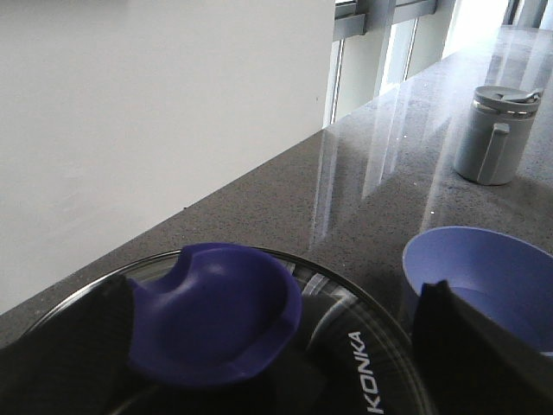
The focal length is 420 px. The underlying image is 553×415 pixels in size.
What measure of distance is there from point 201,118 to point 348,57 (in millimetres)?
1141

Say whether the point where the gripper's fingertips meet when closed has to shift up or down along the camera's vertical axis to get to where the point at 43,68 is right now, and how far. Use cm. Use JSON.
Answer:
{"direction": "up", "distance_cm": 12.3}

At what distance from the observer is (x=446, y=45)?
205.6cm

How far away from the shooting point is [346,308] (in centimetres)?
19.0

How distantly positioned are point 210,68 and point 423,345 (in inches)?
16.16

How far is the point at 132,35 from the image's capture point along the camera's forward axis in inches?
14.60

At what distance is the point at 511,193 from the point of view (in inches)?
23.36

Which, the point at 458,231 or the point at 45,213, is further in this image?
the point at 458,231

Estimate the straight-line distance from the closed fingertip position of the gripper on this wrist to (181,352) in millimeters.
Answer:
32

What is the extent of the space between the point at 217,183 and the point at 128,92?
0.192 meters

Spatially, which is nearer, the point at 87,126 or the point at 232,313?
the point at 232,313

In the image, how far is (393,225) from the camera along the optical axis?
0.517 meters

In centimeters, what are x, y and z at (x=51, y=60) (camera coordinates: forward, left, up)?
(32.2, 16.9, 9.6)

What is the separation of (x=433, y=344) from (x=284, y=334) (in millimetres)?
45

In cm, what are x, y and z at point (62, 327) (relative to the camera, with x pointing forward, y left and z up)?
(8.3, 4.1, -2.6)

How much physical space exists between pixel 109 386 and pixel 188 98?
386 millimetres

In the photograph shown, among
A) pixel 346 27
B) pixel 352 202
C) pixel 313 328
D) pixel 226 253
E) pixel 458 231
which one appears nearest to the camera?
pixel 226 253

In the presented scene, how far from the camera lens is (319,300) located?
193 millimetres

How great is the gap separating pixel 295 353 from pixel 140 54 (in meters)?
0.315

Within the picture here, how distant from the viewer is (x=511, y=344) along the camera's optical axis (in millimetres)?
82

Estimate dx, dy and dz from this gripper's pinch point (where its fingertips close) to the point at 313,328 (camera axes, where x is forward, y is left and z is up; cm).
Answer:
(6.0, -1.5, -2.4)

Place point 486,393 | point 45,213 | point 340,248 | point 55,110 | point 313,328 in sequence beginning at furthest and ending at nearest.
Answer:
point 340,248 → point 45,213 → point 55,110 → point 313,328 → point 486,393

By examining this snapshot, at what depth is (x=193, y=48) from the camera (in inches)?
17.11

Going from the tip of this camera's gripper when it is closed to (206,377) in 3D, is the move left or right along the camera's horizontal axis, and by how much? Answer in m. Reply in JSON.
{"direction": "left", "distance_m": 0.019}

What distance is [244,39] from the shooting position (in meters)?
0.493

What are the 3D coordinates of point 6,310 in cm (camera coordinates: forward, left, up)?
(36.7, 23.1, -10.3)

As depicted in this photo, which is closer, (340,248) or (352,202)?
(340,248)
